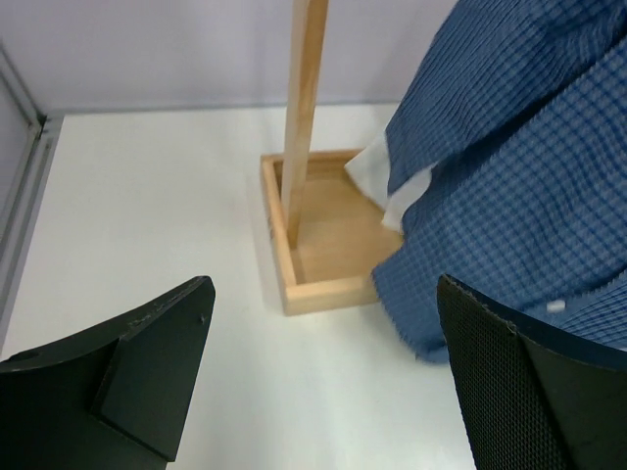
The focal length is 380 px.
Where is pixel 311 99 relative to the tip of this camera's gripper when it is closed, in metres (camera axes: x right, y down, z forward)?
(-0.008, -0.139, 0.187)

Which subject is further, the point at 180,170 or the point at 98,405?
the point at 180,170

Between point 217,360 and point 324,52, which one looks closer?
point 217,360

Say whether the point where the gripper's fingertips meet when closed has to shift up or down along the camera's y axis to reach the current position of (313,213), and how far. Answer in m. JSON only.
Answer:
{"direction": "up", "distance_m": 0.051}

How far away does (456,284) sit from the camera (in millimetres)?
130

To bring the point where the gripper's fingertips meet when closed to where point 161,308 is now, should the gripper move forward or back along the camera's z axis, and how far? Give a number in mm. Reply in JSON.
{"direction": "back", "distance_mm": 42}

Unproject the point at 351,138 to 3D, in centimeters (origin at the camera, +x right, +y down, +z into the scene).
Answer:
(5.9, -17.5, 68.9)

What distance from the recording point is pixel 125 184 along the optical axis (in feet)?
1.87

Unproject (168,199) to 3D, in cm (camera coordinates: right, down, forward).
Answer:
(-22.0, -5.4, 56.1)

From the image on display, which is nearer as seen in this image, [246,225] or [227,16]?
[246,225]

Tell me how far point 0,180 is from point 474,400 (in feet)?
2.30

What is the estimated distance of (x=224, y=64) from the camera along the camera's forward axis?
0.67 m

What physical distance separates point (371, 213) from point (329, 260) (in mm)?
109

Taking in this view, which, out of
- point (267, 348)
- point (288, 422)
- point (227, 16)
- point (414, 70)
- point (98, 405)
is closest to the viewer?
point (98, 405)

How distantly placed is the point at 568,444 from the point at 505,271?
257mm

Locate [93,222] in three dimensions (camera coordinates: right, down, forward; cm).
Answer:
(-31.0, -1.8, 52.3)

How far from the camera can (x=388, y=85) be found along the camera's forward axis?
2.520ft

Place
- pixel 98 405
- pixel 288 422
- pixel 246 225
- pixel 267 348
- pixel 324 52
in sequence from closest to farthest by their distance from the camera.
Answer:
pixel 98 405, pixel 288 422, pixel 267 348, pixel 246 225, pixel 324 52

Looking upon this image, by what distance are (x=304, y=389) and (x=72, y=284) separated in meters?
0.31

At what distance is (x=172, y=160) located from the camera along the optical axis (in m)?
0.61

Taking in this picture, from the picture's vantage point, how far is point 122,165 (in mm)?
591

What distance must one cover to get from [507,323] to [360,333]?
0.39 metres

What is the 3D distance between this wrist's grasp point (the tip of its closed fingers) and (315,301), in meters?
0.31

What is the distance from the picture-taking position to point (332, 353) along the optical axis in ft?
1.48

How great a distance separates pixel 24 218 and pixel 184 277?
257 mm

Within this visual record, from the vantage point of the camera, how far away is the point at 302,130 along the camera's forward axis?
36.2 centimetres

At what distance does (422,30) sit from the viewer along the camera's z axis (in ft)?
2.26
